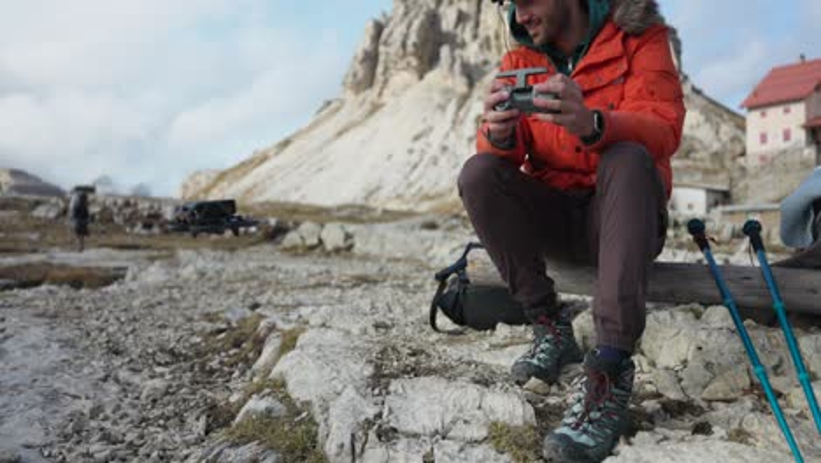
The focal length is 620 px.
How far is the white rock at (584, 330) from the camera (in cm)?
409.8
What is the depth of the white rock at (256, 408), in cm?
342.2
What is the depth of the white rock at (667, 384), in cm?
321.4
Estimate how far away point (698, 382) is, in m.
3.221
